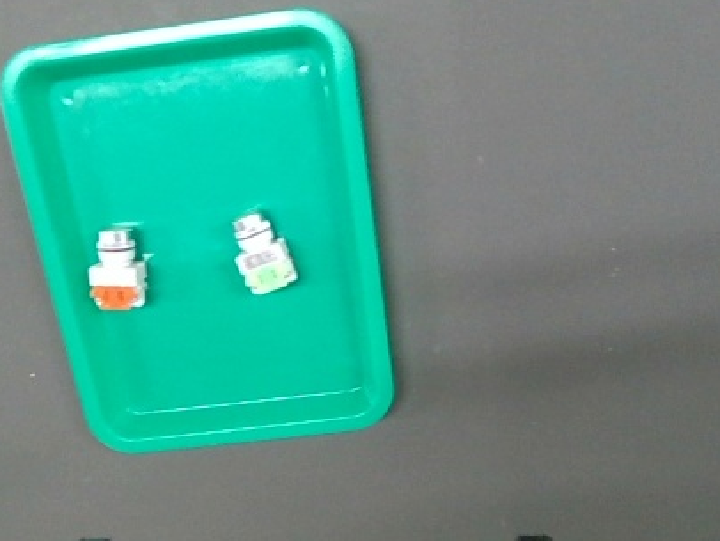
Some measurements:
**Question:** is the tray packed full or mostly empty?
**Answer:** mostly empty

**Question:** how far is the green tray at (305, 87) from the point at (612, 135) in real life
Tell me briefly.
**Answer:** About 9.4 in apart.

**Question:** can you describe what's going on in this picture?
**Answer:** a green tray with rounded corners sits on a dark grey surface, seen from above. inside it are two small whitish parts with silvery ends, one with an orange section and the other with a pale green one. the right side of the surface is bare.

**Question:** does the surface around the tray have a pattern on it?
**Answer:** no, it's a plain dark grey surface with just a few tiny specks.

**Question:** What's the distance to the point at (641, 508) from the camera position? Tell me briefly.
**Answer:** Approximately 24.3 in.

